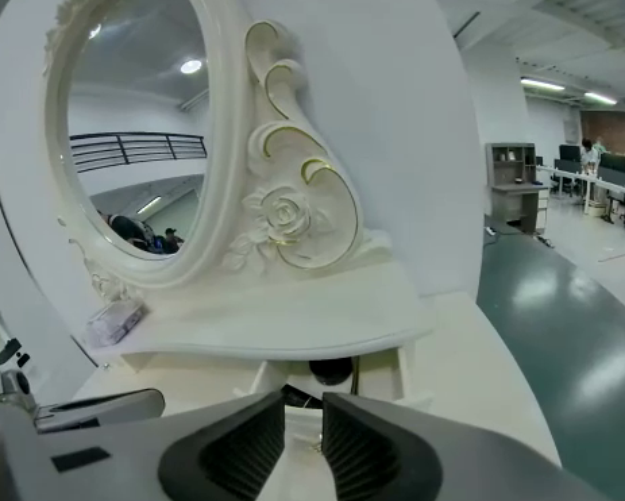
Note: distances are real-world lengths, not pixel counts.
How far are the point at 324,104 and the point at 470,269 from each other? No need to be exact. approx 12 inches
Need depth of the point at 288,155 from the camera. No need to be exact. Approximately 9 inches.
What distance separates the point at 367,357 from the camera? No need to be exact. 8 inches, roughly.
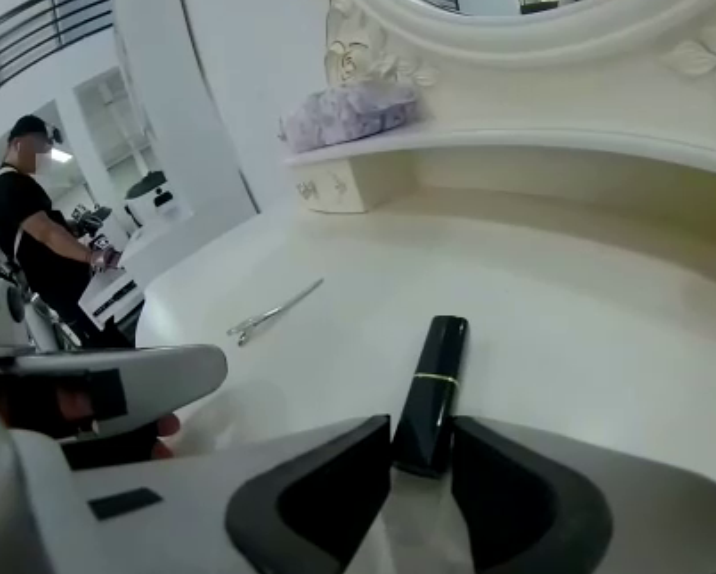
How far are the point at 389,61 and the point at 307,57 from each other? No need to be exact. approx 8 inches
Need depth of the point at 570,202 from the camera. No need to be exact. Approximately 8 inches.
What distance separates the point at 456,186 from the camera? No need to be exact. 13 inches, roughly.
